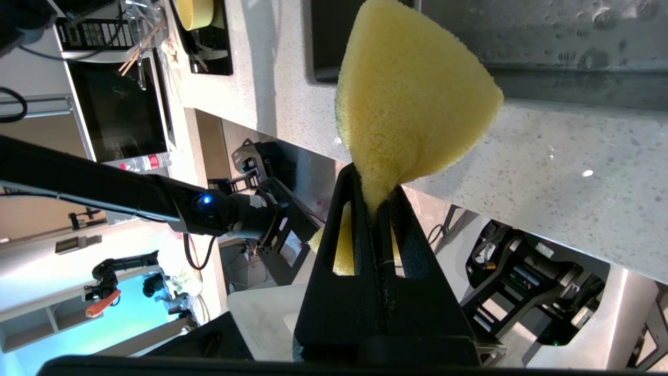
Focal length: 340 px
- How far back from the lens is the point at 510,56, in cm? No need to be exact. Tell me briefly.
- Looks like 45 cm.
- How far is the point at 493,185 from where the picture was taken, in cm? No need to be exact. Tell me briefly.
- Depth: 29 cm.
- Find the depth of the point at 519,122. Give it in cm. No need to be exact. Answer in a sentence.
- Its depth is about 26 cm.
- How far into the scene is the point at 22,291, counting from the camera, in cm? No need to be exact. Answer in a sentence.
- It's about 278 cm away.
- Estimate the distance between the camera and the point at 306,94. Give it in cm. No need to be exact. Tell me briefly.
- About 50 cm.
